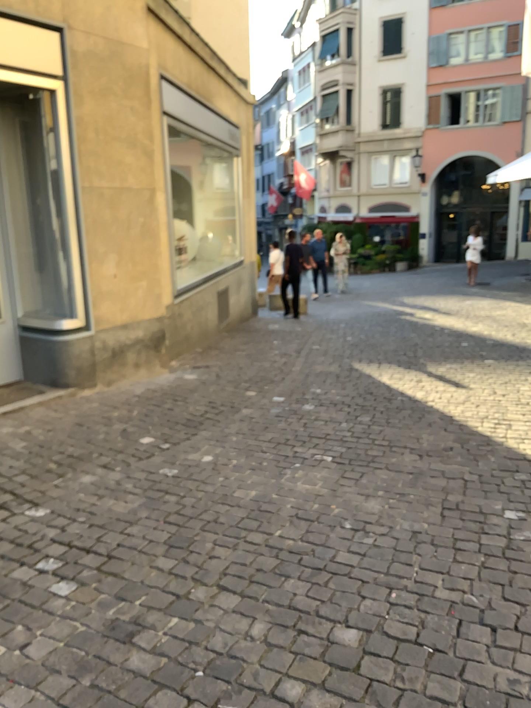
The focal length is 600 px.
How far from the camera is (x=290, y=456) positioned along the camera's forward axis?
3.65 m

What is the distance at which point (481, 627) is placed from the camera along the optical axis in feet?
6.76

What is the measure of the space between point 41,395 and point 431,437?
303 cm

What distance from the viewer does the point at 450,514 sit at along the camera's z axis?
2.89 meters

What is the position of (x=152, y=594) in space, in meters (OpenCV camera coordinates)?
(-0.42, 0.93, 2.23)

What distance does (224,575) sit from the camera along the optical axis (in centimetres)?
236

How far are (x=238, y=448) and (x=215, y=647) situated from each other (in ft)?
6.09

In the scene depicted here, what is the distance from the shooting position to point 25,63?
4344mm

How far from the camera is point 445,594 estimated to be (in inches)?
88.2

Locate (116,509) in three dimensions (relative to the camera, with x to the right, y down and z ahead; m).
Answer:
(-0.73, 0.80, 2.93)

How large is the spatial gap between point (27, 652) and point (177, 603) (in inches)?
20.3

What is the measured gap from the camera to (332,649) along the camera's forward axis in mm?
1937

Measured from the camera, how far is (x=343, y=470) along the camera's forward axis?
3434 mm

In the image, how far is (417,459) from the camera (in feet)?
11.8

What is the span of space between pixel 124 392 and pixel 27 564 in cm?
258

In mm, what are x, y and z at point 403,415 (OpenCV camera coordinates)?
(1043, 514, 4469)

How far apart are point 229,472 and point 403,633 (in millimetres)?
1541

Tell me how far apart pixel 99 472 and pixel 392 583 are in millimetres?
1789
